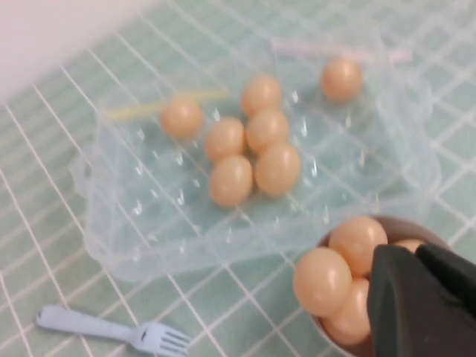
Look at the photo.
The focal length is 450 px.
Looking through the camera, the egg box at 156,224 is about 47.1cm away.
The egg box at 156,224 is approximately 36.6cm in width.
